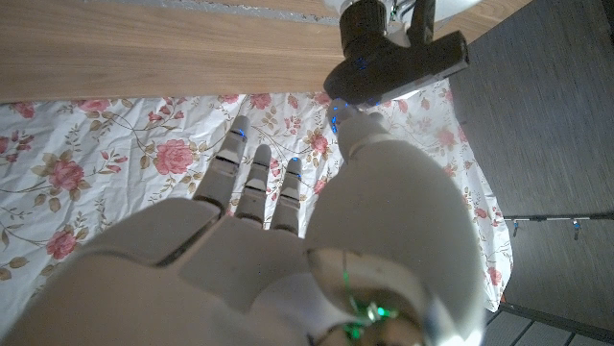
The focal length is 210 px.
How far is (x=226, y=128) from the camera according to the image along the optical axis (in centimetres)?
57.9

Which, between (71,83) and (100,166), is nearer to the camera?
(71,83)

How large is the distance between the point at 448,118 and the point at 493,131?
1.131 meters

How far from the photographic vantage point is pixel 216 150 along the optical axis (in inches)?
21.93

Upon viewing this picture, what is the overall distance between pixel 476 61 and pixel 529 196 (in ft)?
3.253

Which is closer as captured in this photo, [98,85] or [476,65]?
[98,85]

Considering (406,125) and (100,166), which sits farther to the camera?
(406,125)

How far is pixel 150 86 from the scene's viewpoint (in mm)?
475

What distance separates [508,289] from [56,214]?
2.571 meters

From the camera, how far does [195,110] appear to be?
21.80 inches

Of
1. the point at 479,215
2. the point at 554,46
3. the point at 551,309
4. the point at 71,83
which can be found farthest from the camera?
the point at 551,309

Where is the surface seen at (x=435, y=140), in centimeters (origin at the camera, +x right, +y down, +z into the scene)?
(50.6, -15.0, 87.5)

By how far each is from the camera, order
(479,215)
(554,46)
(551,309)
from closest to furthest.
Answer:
(479,215)
(554,46)
(551,309)

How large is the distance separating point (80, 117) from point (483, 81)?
2229 millimetres

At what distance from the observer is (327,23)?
43.7cm

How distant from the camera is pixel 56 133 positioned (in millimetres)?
443

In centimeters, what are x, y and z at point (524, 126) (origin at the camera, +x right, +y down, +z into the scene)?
(146.9, -34.4, 147.8)

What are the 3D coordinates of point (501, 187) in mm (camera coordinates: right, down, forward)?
(1454, 51, 1639)

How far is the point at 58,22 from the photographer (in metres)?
0.302

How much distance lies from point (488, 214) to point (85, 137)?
1270 mm

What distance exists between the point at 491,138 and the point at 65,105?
7.386ft

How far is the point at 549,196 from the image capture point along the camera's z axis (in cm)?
142.9

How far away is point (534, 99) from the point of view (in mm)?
1412
